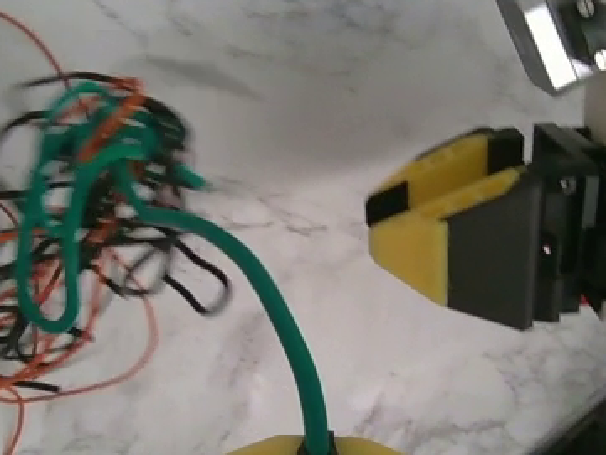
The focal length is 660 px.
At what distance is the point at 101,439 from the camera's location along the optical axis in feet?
0.96

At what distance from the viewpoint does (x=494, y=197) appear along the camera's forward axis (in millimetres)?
236

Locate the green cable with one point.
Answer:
(274, 311)

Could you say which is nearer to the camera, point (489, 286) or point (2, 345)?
point (489, 286)

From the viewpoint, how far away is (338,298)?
392mm

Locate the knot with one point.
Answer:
(71, 232)

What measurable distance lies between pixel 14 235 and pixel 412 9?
32.0 centimetres

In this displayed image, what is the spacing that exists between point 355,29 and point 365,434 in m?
0.26

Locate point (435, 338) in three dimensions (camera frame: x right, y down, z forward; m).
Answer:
(0.090, 0.075, 0.438)

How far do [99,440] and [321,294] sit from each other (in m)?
0.15

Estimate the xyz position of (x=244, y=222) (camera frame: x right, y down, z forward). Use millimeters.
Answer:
(-32, -2, 360)

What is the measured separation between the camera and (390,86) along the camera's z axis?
44.8 centimetres

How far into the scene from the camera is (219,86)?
0.36m

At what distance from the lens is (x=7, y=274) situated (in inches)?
11.10

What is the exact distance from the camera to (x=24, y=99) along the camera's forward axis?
300mm

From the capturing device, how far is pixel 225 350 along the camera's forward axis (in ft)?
1.12

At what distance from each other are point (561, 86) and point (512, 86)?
1.015 feet

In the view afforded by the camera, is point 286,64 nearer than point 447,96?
Yes
